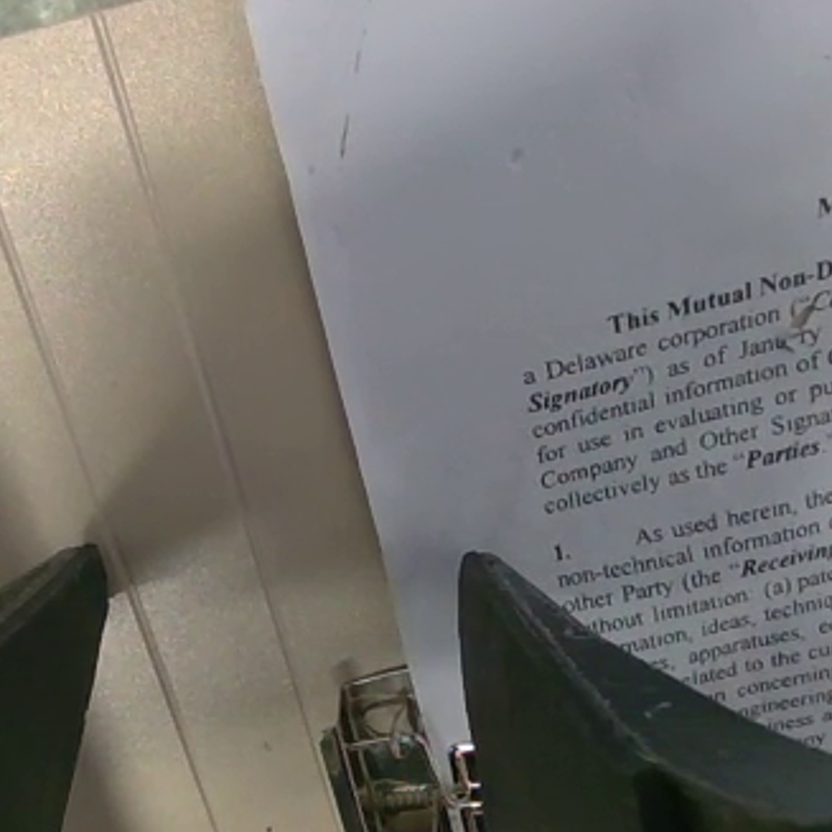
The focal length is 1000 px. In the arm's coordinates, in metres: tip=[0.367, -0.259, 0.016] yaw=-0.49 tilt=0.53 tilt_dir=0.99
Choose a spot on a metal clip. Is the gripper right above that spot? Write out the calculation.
Metal clip: at (410, 820)
Going straight down, the gripper lands at: (274, 564)
Offset right in the picture ≈ 0.023 m
Offset up in the picture ≈ -0.050 m
Picture right, in the arm's axes = (cos(yaw), sin(yaw)) = (cos(-0.49), sin(-0.49)) = (0.882, -0.471)
Picture up, in the arm's axes = (-sin(yaw), cos(yaw)) = (0.471, 0.882)
Move = offset right × picture right + offset up × picture up = 0.023 × (0.882, -0.471) + (-0.050) × (0.471, 0.882) = (-0.003, -0.055) m
Goal = tip + move = (0.367, -0.259) + (-0.003, -0.055) = (0.364, -0.314) m
Length of the move = √((-0.003)² + (-0.055)²) = 0.055 m
Lined up (within 0.02 m)? 0.055 ≥ 0.02, so no
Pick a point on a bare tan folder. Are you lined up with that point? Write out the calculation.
Bare tan folder: at (21, 260)
Going straight down, the gripper lands at: (274, 564)
Offset right in the picture ≈ -0.033 m
Offset up in the picture ≈ 0.046 m
Picture right, in the arm's axes = (cos(yaw), sin(yaw)) = (cos(-0.49), sin(-0.49)) = (0.882, -0.471)
Picture up, in the arm's axes = (-sin(yaw), cos(yaw)) = (0.471, 0.882)
Move = offset right × picture right + offset up × picture up = -0.033 × (0.882, -0.471) + 0.046 × (0.471, 0.882) = (-0.007, 0.056) m
Goal = tip + move = (0.367, -0.259) + (-0.007, 0.056) = (0.360, -0.203) m
Length of the move = √((-0.007)² + 0.056²) = 0.056 m
Lined up (within 0.02 m)? 0.056 ≥ 0.02, so no
